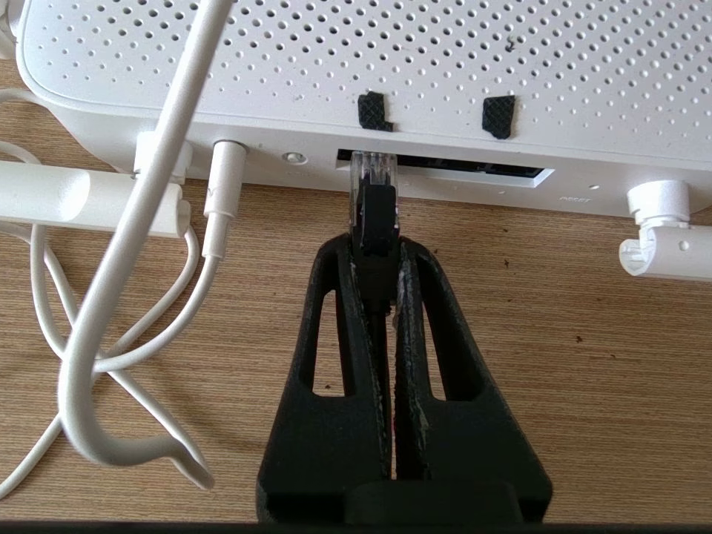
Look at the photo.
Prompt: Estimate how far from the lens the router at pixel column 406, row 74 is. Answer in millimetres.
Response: I'd estimate 117 mm.

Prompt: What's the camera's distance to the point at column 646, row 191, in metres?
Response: Looks like 0.129 m.

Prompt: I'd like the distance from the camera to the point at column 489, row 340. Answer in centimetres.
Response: Looks like 13.6 cm.

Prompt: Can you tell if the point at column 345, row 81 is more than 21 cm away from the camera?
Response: No

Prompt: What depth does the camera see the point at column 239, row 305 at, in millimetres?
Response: Maybe 130 mm.

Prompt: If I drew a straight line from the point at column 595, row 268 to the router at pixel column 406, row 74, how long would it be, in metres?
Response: Best guess: 0.079 m.

